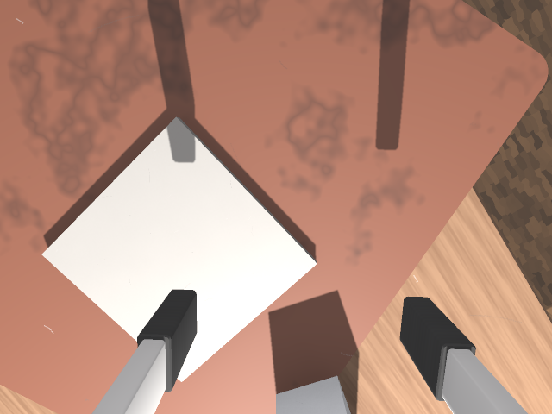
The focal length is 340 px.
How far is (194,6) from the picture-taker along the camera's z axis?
165 mm

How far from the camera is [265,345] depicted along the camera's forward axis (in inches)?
7.75

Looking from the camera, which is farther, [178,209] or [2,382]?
[2,382]

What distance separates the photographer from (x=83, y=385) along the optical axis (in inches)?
7.99

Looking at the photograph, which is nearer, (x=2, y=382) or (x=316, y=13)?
(x=316, y=13)

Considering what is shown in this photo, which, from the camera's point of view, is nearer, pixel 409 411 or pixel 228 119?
pixel 228 119

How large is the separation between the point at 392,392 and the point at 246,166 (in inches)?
6.18

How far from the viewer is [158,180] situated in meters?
0.175

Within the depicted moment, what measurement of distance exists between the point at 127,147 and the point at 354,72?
0.122 meters

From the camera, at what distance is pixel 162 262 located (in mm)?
182

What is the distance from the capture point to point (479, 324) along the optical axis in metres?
0.193

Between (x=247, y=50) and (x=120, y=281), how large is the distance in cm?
13.8

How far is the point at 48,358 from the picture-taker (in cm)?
20.0

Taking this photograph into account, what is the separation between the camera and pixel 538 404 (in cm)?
20.2

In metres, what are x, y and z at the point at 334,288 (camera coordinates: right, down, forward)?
(0.032, 0.045, 0.190)

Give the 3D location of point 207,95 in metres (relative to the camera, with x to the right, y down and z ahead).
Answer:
(-0.035, -0.056, 0.173)

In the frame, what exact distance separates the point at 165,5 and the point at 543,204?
1.228 meters
